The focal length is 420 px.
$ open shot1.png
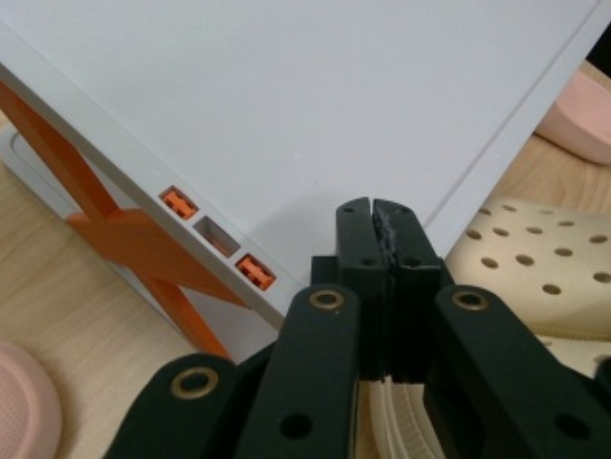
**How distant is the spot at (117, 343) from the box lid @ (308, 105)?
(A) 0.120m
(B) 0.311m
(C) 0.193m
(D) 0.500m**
(C)

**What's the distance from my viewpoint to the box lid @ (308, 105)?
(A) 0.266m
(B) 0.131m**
(B)

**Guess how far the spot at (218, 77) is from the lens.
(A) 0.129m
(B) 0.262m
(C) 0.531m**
(A)

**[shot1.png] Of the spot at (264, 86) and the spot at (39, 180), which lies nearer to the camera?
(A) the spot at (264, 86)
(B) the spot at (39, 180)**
(A)

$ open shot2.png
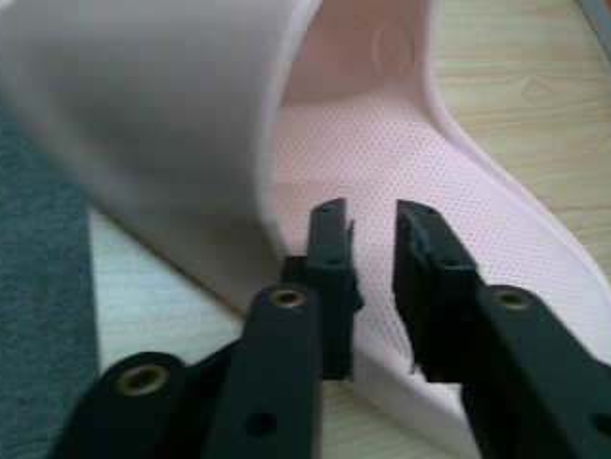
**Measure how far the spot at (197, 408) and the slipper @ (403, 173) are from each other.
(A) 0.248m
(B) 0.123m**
(B)

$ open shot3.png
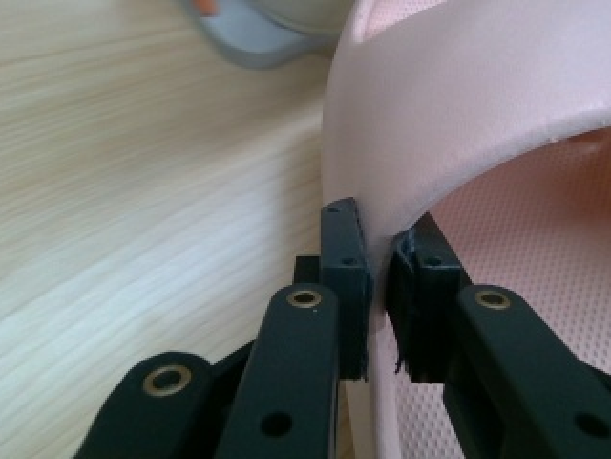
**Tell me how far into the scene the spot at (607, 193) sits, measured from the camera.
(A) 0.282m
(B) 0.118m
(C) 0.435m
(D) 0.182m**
(D)

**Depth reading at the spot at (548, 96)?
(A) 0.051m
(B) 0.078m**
(B)

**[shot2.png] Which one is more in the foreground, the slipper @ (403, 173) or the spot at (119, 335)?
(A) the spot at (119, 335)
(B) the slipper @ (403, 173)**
(A)

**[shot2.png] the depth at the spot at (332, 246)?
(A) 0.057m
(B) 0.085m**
(B)

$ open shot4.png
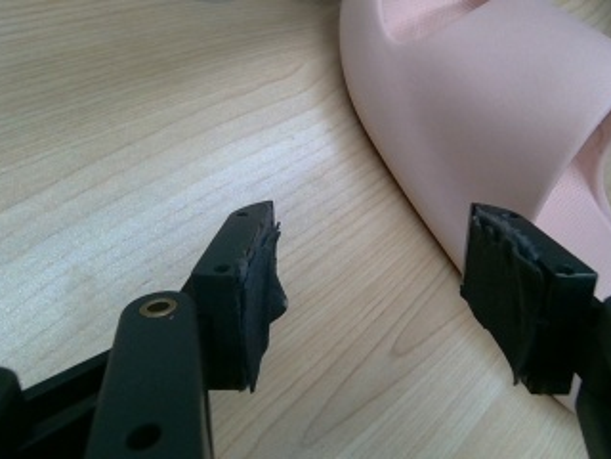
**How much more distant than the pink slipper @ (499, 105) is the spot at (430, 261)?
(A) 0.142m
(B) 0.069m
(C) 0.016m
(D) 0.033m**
(D)

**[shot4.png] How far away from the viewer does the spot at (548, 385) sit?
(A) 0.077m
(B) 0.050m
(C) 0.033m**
(A)

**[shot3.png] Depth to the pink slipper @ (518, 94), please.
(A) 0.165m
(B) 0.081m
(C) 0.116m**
(B)

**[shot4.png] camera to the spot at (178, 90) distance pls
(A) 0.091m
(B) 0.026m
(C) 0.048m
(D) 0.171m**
(D)

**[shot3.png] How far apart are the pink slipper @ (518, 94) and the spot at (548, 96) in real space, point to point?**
0.006m

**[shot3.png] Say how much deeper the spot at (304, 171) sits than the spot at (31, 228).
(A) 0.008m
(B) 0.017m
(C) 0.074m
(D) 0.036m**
(D)

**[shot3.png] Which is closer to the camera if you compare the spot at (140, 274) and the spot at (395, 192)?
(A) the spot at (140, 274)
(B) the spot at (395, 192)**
(B)

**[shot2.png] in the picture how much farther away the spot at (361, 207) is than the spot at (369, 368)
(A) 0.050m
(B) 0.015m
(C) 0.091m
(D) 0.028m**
(D)

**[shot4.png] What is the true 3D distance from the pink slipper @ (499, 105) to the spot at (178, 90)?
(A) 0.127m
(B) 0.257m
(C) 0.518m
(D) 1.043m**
(A)

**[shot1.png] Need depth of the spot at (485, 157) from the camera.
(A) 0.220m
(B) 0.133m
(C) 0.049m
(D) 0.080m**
(B)

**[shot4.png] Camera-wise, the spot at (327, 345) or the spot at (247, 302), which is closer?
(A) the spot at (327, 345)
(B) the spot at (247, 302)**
(B)

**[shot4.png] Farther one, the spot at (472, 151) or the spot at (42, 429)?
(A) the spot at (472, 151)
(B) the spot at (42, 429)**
(A)

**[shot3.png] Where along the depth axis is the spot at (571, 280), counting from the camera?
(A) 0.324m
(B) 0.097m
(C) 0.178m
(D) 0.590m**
(C)

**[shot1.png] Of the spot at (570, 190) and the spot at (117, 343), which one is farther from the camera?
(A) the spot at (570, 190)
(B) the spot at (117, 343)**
(A)

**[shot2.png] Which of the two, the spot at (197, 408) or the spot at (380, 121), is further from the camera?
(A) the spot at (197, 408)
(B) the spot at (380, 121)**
(B)

